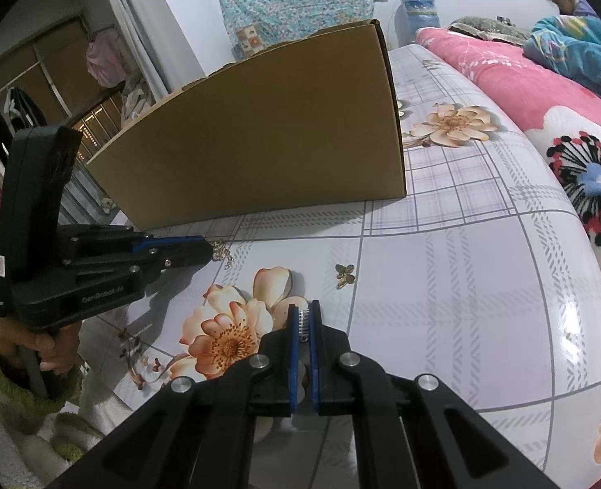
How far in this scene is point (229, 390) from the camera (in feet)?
0.21

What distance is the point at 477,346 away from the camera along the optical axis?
0.271ft

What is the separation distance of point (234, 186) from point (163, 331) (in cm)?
12.2

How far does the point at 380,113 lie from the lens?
0.384ft

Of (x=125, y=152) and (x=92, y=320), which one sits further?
(x=92, y=320)

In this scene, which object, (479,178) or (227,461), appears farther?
(479,178)

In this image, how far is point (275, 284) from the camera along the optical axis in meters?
0.15

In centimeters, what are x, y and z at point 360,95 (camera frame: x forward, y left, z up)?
(11.1, -3.1, 7.7)

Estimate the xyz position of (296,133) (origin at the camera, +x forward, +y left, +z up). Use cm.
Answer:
(13.7, 0.2, 6.5)

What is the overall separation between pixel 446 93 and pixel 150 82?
6.645 ft

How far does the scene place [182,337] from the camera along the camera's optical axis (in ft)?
0.49

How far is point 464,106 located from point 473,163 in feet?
0.35

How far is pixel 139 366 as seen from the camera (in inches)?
5.71

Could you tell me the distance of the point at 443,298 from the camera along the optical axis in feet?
0.35

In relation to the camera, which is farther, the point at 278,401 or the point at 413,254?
the point at 413,254

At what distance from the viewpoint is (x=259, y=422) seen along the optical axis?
100mm

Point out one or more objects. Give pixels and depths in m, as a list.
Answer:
- charm (344, 274): 0.140 m

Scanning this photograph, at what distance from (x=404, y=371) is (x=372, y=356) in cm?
1.7
